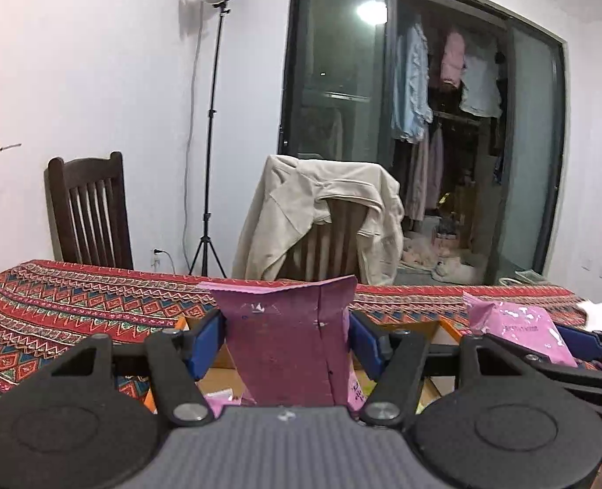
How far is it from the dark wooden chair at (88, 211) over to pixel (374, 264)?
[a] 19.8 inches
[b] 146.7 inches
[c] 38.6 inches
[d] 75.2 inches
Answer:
c
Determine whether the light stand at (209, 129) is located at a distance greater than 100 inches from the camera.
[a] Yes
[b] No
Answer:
b
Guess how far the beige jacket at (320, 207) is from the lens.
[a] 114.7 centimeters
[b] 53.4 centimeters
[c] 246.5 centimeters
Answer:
a
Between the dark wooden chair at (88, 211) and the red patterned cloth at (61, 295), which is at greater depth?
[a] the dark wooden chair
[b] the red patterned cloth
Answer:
a
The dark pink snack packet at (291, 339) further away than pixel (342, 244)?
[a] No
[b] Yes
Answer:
a
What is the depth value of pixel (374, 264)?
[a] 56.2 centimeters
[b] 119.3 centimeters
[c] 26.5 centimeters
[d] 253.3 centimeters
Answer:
b
